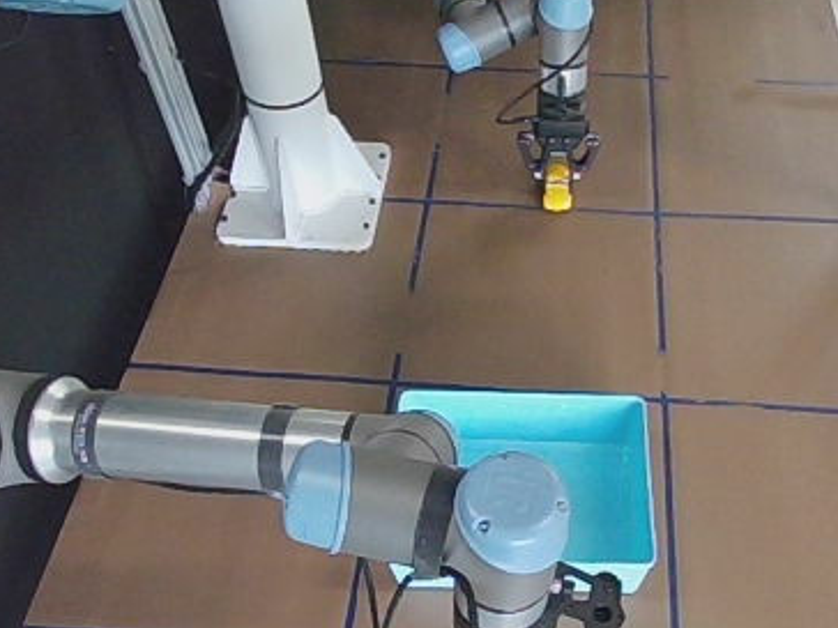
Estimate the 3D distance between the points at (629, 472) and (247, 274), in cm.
70.2
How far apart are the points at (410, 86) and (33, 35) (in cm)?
73.7
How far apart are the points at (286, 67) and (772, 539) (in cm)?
94.8
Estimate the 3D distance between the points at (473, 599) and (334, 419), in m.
0.20
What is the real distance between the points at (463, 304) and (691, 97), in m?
0.69
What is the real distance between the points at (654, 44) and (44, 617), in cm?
152.5
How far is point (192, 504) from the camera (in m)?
1.14
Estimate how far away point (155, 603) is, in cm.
105.8
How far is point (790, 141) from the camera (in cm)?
158.0
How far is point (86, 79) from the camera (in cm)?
124.7
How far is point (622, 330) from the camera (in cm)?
131.4
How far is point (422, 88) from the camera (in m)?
1.67
